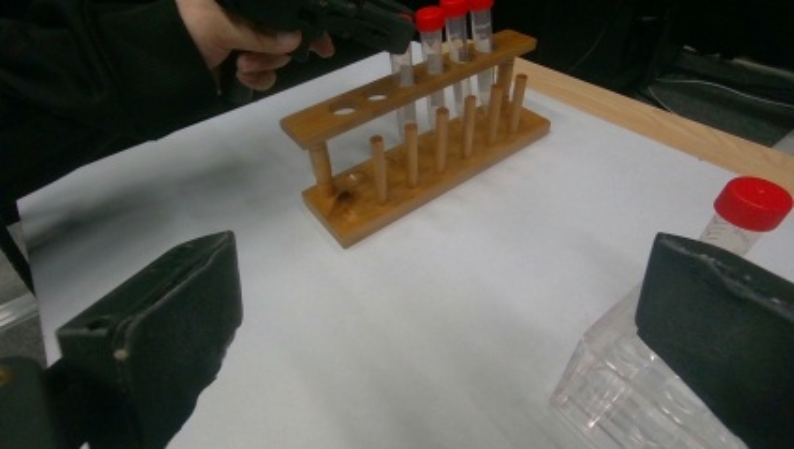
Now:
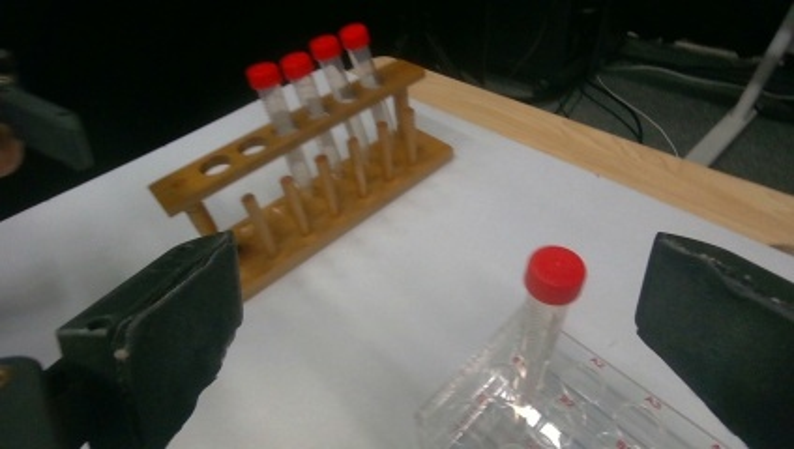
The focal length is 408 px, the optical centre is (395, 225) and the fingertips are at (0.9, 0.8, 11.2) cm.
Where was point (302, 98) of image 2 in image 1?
[425, 53]
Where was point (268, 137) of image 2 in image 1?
[389, 88]
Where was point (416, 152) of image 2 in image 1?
[518, 121]
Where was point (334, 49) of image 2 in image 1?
[461, 8]
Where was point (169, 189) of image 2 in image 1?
[301, 124]
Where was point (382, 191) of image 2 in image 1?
[484, 156]
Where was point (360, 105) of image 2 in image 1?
[472, 69]
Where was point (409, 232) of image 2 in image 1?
[511, 196]
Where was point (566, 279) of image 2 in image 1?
[774, 205]
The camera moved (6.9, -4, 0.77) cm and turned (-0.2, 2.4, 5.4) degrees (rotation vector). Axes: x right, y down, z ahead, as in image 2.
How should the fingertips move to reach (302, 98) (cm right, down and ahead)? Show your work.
Same point in image 1: (425, 53)
Lens distortion: small
Corrected for the turn = (425, 53) rotated by (0.2, -2.4, -5.4) degrees = (392, 50)
Disparity in x = 392 - 302 = 90 px
Pixels from centre = 392 - 395 = -3 px
Depth = (focal length * move right - pixels from centre * move ahead) / disparity = (408 * 6.9 - (-3) * 0.77) / 90 = (2815.2 - (-2.31)) / 90 = 2817.51 / 90 = 31.3 cm
Right of the camera = (x - centre x) * depth / focal length = (302 - 395) * 31.3 / 408 = -7.1 cm
Down from the camera = (y - centre y) * depth / focal length = (98 - 225) * 31.3 / 408 = -9.7 cm
Offset = (right, down, depth) - fingertips = (-7.1, -9.7, 31.3) - (0.9, 0.8, 11.2) = (-8.0, -10.5, 20.1) cm
Is that point where the fingertips would close? no
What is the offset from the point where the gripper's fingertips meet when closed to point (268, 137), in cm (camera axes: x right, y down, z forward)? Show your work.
Same point in image 1: (389, 88)
Lens distortion: small
Corrected for the turn = (389, 88) rotated by (0.2, -2.4, -5.4) degrees = (359, 88)
Disparity in x = 359 - 268 = 91 px
Pixels from centre = 359 - 395 = -36 px
Depth = (focal length * move right - pixels from centre * move ahead) / disparity = (408 * 6.9 - (-36) * 0.77) / 91 = (2815.2 - (-27.72)) / 91 = 2842.92 / 91 = 31.2 cm
Right of the camera = (x - centre x) * depth / focal length = (268 - 395) * 31.2 / 408 = -9.7 cm
Down from the camera = (y - centre y) * depth / focal length = (137 - 225) * 31.2 / 408 = -6.7 cm
Offset = (right, down, depth) - fingertips = (-9.7, -6.7, 31.2) - (0.9, 0.8, 11.2) = (-10.6, -7.5, 20.0) cm
Is that point where the fingertips would close? no
